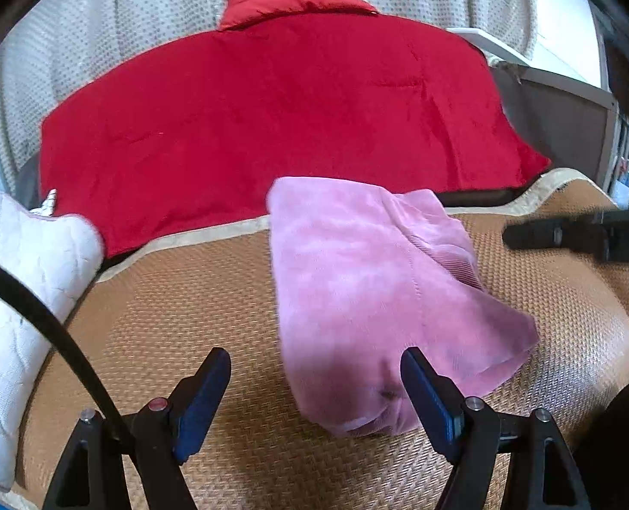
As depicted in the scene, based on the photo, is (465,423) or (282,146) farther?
(282,146)

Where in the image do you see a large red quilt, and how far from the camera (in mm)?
(271, 113), 462 mm

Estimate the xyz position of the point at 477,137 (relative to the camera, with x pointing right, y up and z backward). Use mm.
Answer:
(384, 290, -494)

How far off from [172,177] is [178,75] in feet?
0.867

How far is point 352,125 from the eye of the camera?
0.471m

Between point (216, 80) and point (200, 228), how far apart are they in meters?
0.331

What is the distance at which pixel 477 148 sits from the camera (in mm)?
492

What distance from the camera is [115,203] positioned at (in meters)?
0.422

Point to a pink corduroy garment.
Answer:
(370, 286)

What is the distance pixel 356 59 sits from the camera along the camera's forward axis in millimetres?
460

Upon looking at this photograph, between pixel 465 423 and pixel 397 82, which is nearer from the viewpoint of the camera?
pixel 465 423

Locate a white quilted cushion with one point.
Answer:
(34, 261)

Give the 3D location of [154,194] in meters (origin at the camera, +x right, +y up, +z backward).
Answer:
(-0.306, 0.124, -0.433)

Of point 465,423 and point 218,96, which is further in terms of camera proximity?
point 218,96

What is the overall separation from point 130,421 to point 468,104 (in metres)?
0.755

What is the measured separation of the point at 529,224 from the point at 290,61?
1.846 feet

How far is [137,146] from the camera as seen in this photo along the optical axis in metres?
0.432

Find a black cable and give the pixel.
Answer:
(43, 316)

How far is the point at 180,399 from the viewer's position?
7.3cm

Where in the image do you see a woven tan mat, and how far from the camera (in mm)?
(177,303), 295 mm

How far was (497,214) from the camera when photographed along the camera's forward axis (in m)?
0.444

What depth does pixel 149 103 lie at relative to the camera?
0.431 metres
